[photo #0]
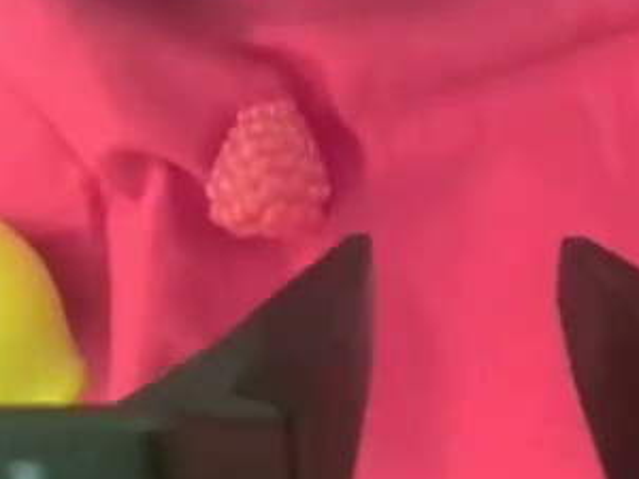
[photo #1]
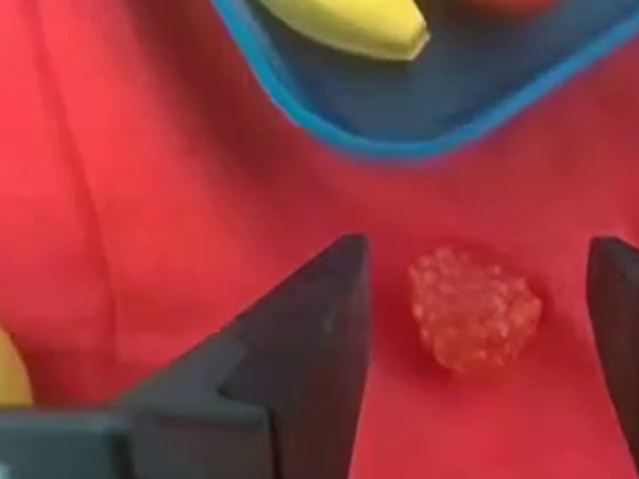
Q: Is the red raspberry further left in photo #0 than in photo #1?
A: Yes
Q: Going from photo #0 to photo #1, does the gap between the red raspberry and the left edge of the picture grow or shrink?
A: Grow
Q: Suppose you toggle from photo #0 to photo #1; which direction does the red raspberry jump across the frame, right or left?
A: Right
